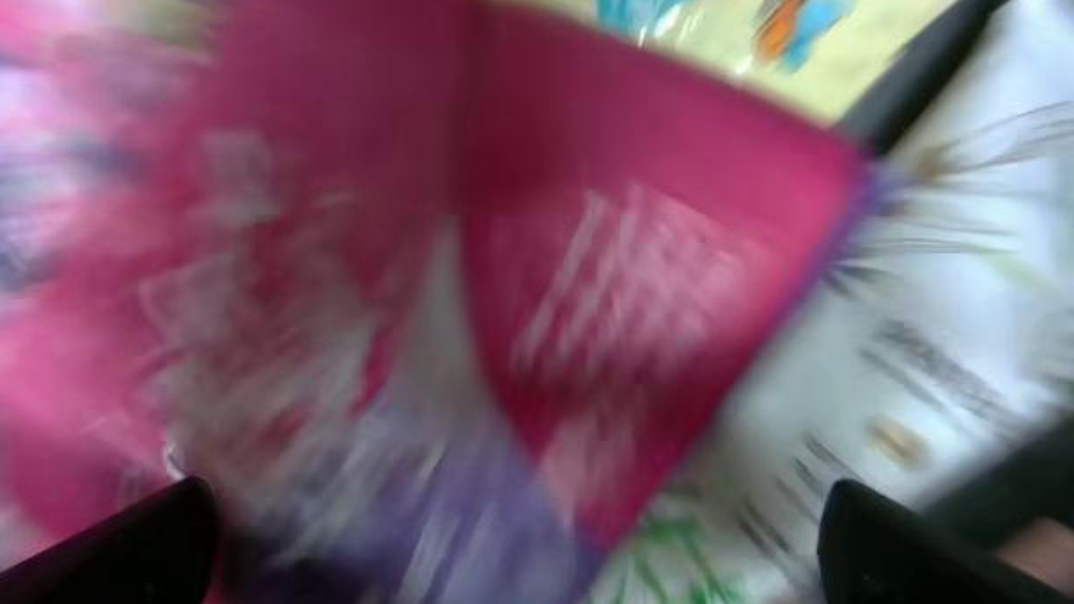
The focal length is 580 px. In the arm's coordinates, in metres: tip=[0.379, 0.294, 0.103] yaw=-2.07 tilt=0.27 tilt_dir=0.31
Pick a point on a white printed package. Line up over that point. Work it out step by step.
White printed package: at (933, 378)
Spot straight below the gripper: (527, 443)
Offset right in the picture ≈ 0.082 m
Offset up in the picture ≈ 0.012 m
Picture right, in the arm's axes = (cos(yaw), sin(yaw)) = (cos(-2.07), sin(-2.07)) = (-0.479, -0.878)
Picture up, in the arm's axes = (-sin(yaw), cos(yaw)) = (0.878, -0.479)
Move = offset right × picture right + offset up × picture up = 0.082 × (-0.479, -0.878) + 0.012 × (0.878, -0.479) = (-0.029, -0.078) m
Goal = tip + move = (0.379, 0.294) + (-0.029, -0.078) = (0.350, 0.216) m
Distance to move = √((-0.029)² + (-0.078)²) = 0.083 m
Lined up before moving (within 0.02 m)? 0.083 ≥ 0.02, so no
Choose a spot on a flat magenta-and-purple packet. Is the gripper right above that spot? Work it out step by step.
Flat magenta-and-purple packet: at (472, 342)
Spot straight below the gripper: (527, 443)
Offset right in the picture ≈ -0.013 m
Offset up in the picture ≈ 0.019 m
Picture right, in the arm's axes = (cos(yaw), sin(yaw)) = (cos(-2.07), sin(-2.07)) = (-0.479, -0.878)
Picture up, in the arm's axes = (-sin(yaw), cos(yaw)) = (0.878, -0.479)
Move = offset right × picture right + offset up × picture up = -0.013 × (-0.479, -0.878) + 0.019 × (0.878, -0.479) = (0.023, 0.002) m
Goal = tip + move = (0.379, 0.294) + (0.023, 0.002) = (0.402, 0.296) m
Distance to move = √(0.023² + 0.002²) = 0.023 m
Lined up (within 0.02 m)? 0.023 ≥ 0.02, so no
